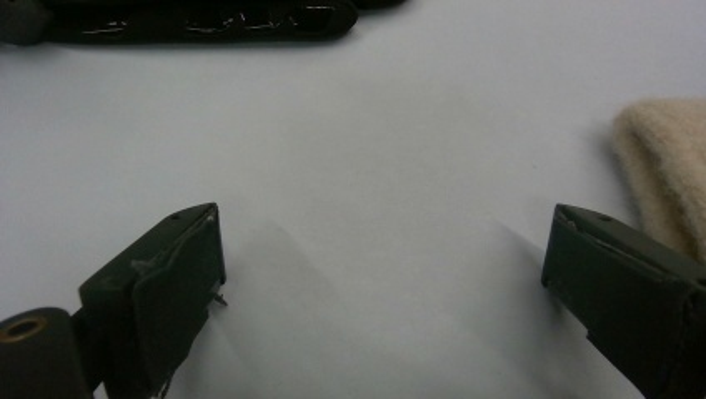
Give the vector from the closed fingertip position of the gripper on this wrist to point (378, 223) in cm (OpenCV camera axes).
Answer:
(-0.1, 0.1, 0.1)

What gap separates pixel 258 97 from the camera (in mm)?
135

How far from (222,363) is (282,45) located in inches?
4.67

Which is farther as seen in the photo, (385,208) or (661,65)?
(661,65)

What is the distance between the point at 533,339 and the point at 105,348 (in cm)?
9.9

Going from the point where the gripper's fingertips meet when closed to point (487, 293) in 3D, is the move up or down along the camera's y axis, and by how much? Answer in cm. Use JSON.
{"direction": "down", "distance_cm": 2.1}

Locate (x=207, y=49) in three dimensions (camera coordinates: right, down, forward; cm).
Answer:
(-5.9, -6.1, 14.7)

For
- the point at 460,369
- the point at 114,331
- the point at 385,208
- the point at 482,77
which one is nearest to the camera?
the point at 114,331

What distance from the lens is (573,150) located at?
126mm

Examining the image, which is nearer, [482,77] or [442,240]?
[442,240]

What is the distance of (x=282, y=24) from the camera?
0.143m

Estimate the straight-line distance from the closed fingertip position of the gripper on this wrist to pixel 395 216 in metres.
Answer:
0.005

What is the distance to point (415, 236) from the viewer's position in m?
0.112

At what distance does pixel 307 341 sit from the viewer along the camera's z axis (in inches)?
3.88

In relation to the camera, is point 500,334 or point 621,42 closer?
point 500,334

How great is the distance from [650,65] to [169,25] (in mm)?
192

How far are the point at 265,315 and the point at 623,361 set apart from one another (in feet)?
0.272

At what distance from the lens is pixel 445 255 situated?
0.359ft

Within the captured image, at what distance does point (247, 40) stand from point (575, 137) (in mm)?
131

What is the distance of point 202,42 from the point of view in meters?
0.147

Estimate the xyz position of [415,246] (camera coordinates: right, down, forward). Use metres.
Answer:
(0.019, 0.015, 0.110)

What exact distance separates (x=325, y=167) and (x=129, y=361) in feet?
0.260

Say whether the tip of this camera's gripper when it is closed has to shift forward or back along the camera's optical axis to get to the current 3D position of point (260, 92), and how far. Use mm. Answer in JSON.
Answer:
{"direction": "forward", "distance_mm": 24}

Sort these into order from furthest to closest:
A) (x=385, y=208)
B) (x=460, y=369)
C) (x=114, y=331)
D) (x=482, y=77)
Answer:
(x=482, y=77) → (x=385, y=208) → (x=460, y=369) → (x=114, y=331)

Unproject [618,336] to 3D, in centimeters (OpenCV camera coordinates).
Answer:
(5.1, 2.7, 6.9)

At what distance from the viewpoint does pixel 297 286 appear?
0.105m

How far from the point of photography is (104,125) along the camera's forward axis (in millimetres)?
129
